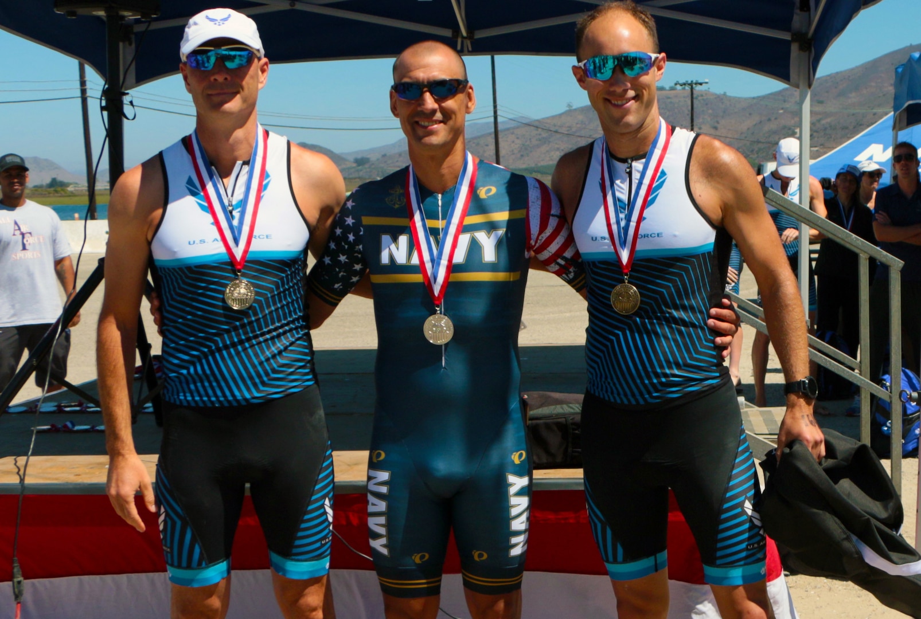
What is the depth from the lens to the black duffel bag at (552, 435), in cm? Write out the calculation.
Edge pixels: (552, 391), (552, 468)
Actual size across the view ≈ 33.6 cm
Size in the image = 468 - 391 = 77 px
Focal length ≈ 820 px
Depth = focal length × actual size / size in the image = 820 × 33.6 / 77 = 357.8 cm
